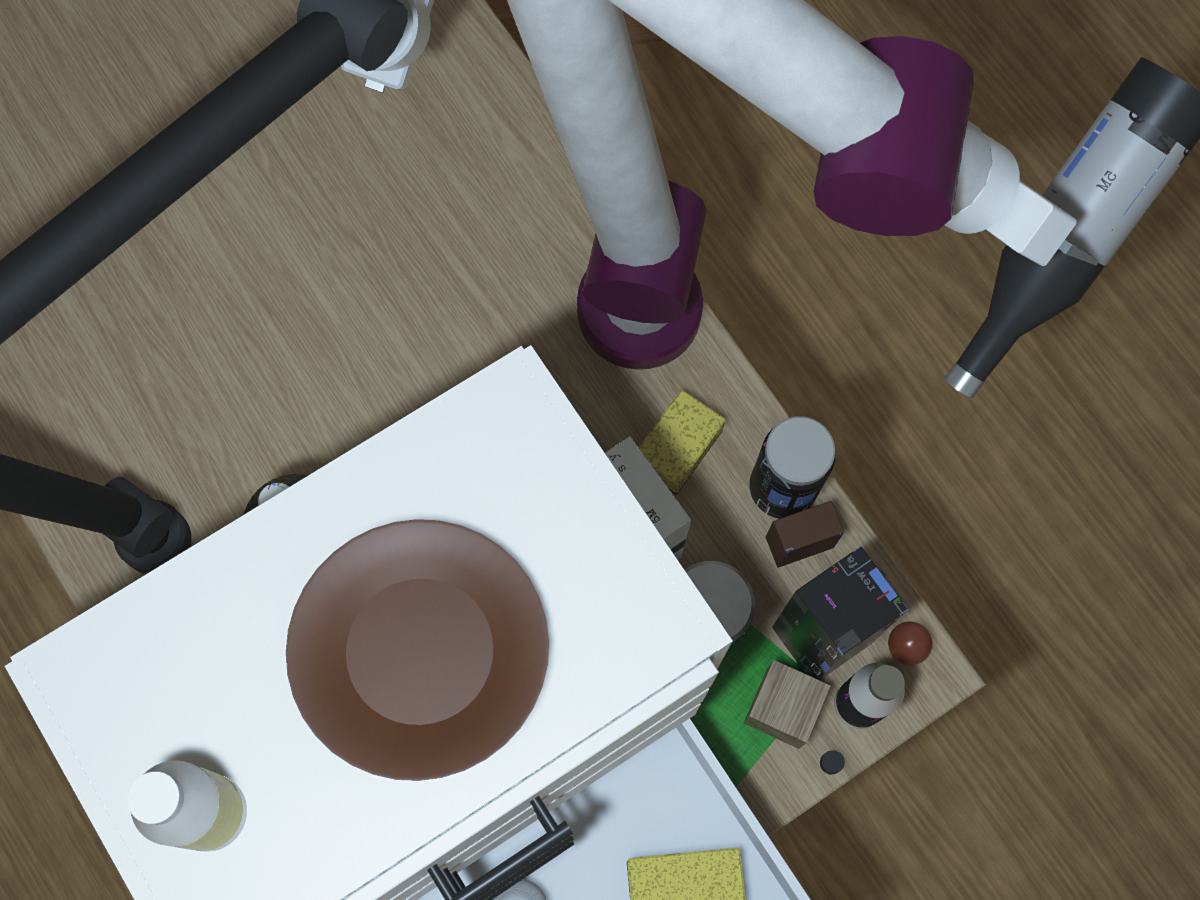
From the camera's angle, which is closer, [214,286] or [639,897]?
[639,897]

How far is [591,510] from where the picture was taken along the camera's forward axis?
1.15 metres

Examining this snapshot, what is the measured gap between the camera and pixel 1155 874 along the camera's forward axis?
7.941 feet

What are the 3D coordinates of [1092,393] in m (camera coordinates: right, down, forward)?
(0.805, -0.092, 2.631)

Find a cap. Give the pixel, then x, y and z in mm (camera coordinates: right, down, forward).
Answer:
[832, 762], at (223, 300, 1545)

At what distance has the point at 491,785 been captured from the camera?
1098 millimetres

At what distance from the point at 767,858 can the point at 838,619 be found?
21.7cm

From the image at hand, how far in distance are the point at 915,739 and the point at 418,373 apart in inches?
46.17

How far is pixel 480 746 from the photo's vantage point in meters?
1.09

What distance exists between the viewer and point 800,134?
1.13 meters

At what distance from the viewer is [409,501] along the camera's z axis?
115.3 cm

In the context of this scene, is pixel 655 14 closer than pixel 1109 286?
Yes

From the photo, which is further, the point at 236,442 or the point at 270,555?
the point at 236,442

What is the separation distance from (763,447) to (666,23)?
1.836ft

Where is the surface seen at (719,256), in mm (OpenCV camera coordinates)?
(200, -324, 2692)

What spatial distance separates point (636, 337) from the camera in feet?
5.39

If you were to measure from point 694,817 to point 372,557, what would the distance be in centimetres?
47.2

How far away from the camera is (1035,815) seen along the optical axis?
2.44m

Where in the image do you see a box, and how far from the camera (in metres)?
(838, 614), 1.409 metres
